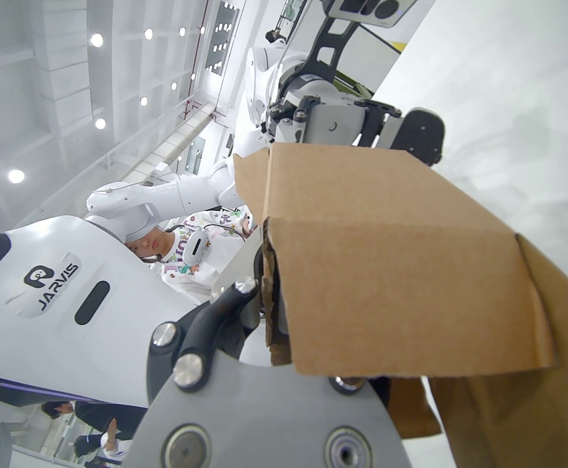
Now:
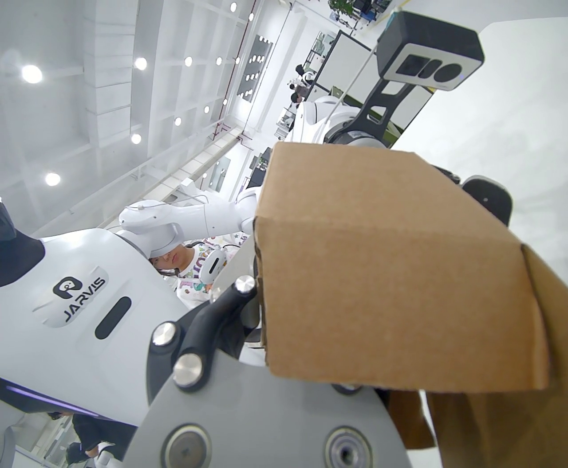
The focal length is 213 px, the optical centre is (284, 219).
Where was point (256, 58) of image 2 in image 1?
[223, 27]
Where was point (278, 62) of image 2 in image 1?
[247, 30]
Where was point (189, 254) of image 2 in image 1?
[169, 238]
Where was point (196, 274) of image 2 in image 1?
[179, 258]
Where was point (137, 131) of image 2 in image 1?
[100, 115]
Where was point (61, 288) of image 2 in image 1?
[32, 277]
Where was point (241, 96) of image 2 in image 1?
[210, 70]
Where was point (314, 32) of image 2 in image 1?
out of view
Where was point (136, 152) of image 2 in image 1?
[101, 138]
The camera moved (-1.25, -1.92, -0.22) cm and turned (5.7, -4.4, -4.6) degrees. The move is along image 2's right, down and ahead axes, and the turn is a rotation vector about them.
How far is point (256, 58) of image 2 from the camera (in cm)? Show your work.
In image 1: (223, 27)
Lens distortion: too large to triangulate
Estimated depth ≈ 526.8 cm
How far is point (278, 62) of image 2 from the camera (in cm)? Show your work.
In image 1: (247, 30)
Lens distortion: too large to triangulate
Estimated depth ≈ 489.1 cm
